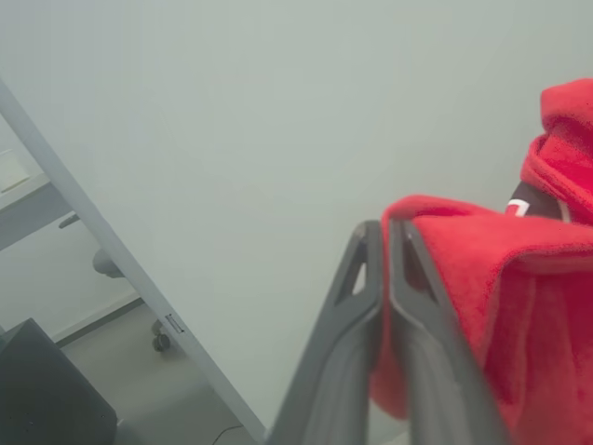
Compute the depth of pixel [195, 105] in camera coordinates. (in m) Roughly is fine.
0.56
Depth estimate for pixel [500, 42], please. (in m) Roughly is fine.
0.55
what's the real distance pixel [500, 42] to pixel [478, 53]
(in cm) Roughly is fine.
3
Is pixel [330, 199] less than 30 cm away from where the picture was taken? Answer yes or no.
No
